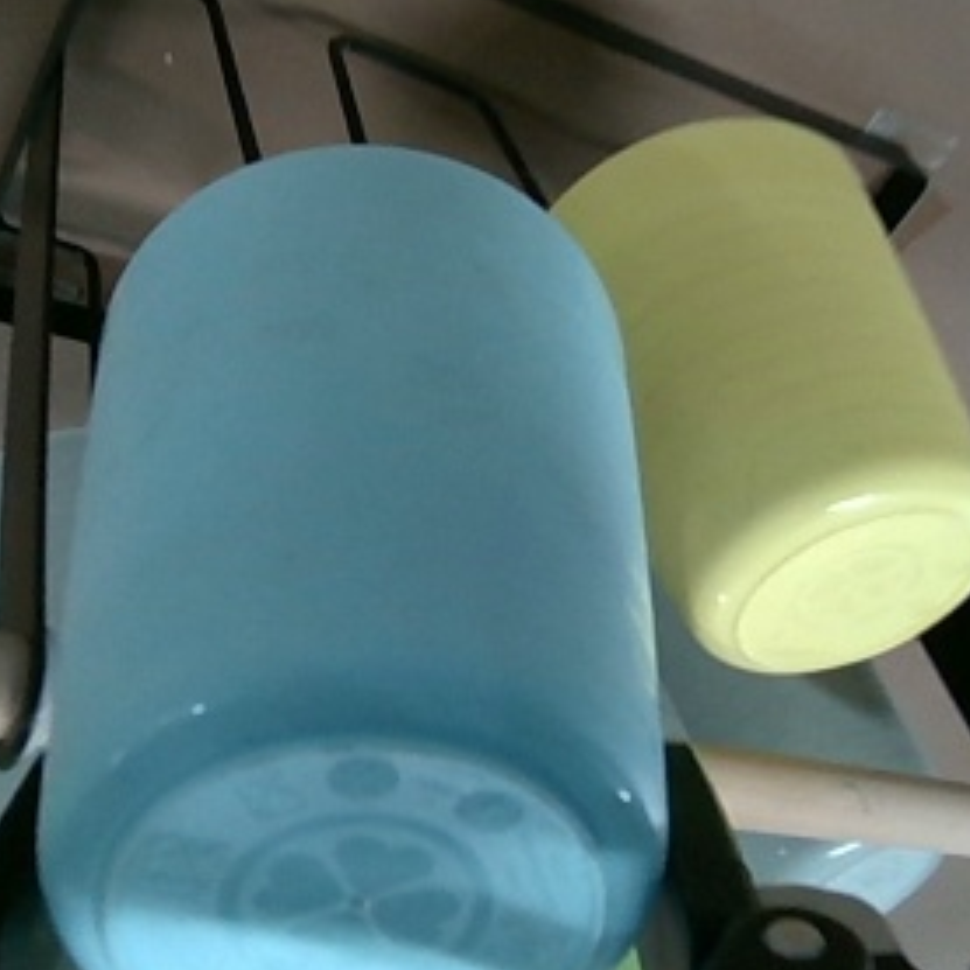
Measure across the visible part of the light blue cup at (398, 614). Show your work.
True span ≈ 6.0 cm
Endpoints: (61, 614), (649, 614)
Span in the image = 649 − 61 = 588 px
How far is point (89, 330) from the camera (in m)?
0.346
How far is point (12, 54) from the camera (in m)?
0.313
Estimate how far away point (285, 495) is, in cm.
13.0
